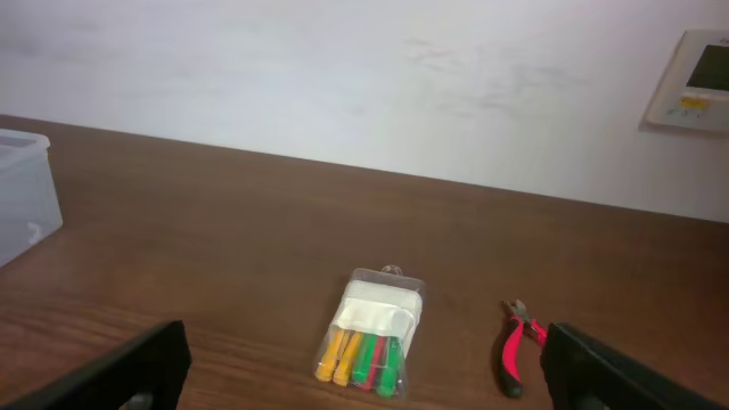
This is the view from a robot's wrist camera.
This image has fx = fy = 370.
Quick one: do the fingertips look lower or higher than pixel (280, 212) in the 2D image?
In the 2D image, the fingertips appear lower than pixel (280, 212).
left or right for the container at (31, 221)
Pretty sure it's left.
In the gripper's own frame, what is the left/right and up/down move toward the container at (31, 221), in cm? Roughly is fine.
Move 33 cm to the left and 10 cm down.
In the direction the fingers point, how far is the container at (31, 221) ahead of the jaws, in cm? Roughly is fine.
25 cm along the approach axis.
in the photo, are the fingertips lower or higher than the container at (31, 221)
The fingertips are lower in the photo.
